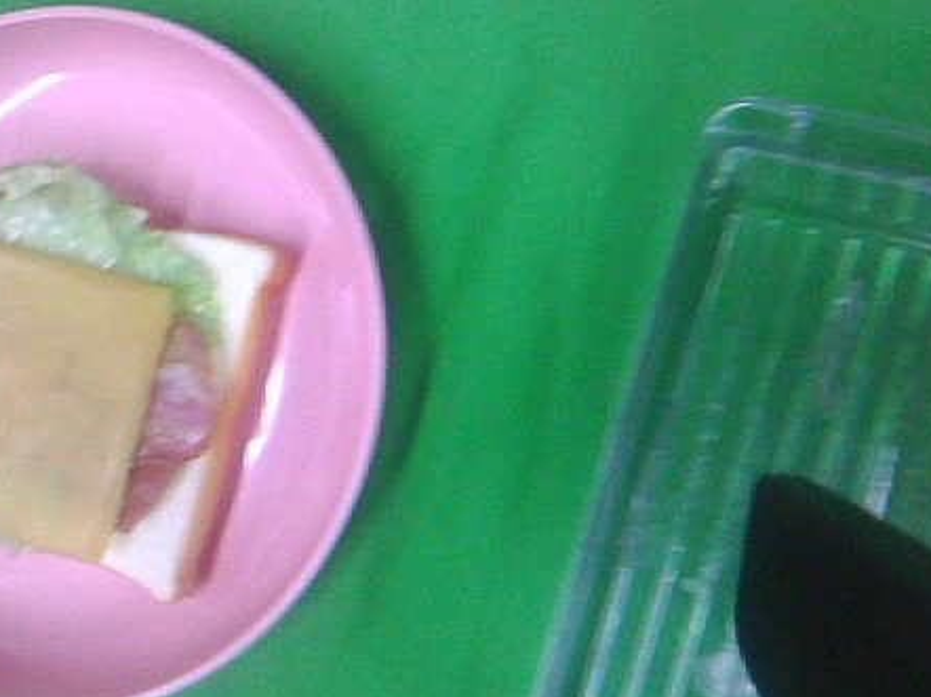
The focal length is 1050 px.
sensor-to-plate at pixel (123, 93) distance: 343 mm
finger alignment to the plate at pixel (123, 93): 58 mm left, 12 mm up
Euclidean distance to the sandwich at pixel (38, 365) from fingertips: 209 mm
